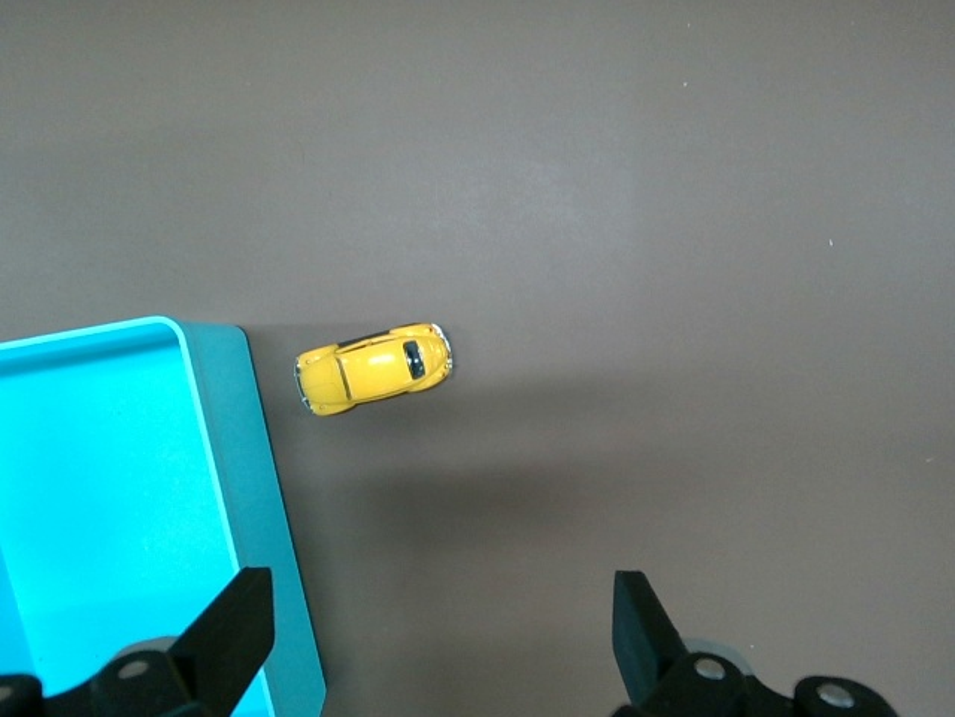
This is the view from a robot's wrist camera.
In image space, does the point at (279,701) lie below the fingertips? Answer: yes
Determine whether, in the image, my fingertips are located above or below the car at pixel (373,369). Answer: below
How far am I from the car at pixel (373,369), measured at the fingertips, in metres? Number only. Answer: 0.244
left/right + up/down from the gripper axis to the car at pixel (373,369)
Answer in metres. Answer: left 0.063, up 0.039
